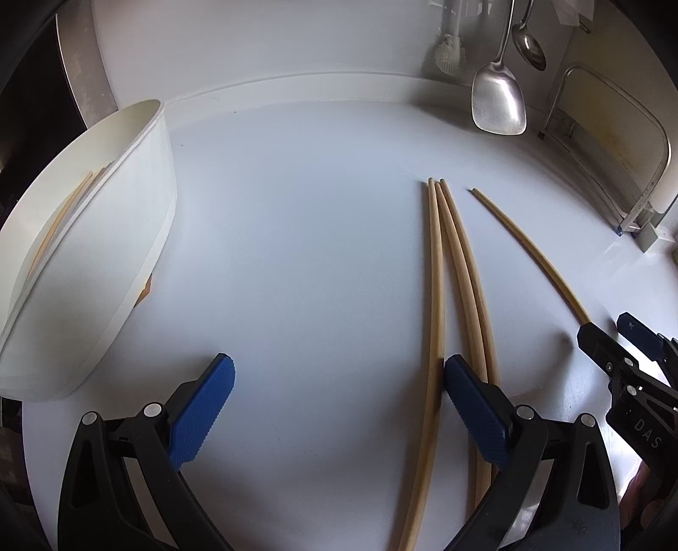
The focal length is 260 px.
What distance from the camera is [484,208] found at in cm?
17.1

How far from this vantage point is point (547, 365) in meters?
0.11

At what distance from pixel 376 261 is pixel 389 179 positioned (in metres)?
0.08

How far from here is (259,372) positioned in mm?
111

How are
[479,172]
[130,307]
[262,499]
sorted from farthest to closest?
1. [479,172]
2. [130,307]
3. [262,499]

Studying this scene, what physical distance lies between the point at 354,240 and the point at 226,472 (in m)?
0.14

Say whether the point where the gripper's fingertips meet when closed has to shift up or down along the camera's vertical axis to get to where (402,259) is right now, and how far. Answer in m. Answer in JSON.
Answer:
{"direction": "up", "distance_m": 0.049}

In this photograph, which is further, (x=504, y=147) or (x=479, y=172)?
(x=504, y=147)

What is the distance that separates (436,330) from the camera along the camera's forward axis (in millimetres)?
119

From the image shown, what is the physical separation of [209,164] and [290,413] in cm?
21.8

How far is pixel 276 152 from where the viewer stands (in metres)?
0.21

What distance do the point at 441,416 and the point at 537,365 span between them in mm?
67

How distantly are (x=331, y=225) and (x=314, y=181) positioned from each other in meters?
0.05

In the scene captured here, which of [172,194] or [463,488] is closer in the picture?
[463,488]

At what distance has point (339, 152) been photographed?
0.20 metres

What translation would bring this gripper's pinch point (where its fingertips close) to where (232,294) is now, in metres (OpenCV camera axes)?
(-0.057, -0.029, 0.001)

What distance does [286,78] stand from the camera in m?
0.25

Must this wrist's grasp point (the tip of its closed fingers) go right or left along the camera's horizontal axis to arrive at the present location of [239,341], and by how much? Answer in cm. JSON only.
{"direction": "left", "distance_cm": 4.8}

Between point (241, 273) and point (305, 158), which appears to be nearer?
point (241, 273)

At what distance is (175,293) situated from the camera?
0.13m

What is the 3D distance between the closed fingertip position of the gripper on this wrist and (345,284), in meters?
0.04

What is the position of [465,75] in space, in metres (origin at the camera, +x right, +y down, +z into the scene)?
(0.170, -0.280, 0.235)

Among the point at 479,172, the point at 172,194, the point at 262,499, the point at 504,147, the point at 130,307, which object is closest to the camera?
the point at 262,499

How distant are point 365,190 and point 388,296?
0.09 m

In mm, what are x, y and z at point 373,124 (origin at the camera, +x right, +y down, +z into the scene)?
(37, -169, 238)

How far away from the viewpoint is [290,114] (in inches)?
10.00

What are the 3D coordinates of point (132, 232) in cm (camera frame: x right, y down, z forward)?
(-10.5, -2.6, 10.0)
